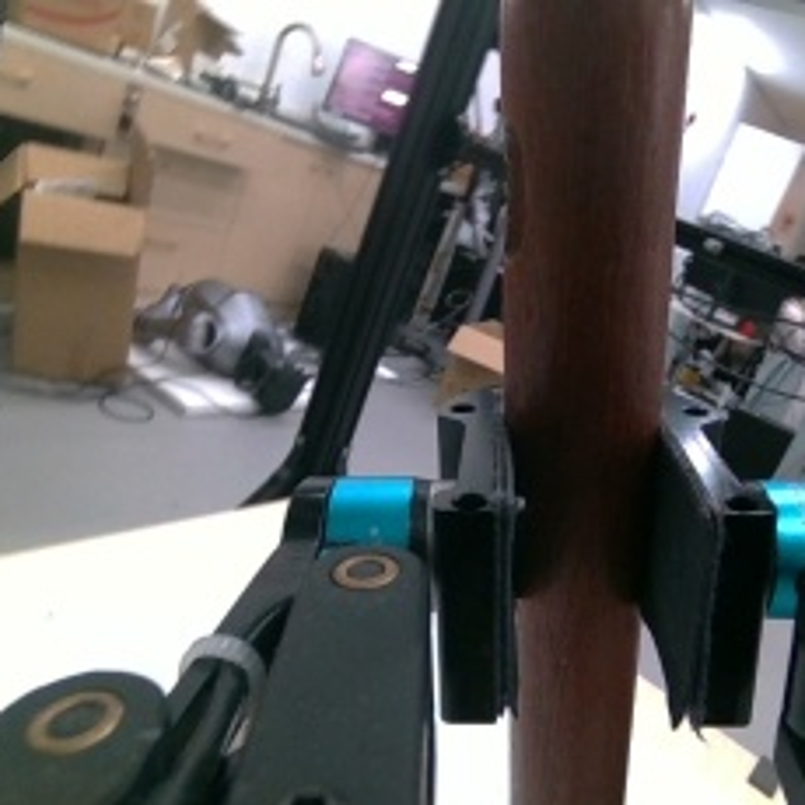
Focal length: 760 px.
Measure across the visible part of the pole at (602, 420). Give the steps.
Physical size ≈ 1.8 cm
Endpoints: (509, 420), (656, 420)
Apparent size = 656 − 509 = 147 px
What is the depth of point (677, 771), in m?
0.53
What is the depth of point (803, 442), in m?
3.54
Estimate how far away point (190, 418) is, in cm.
217.5
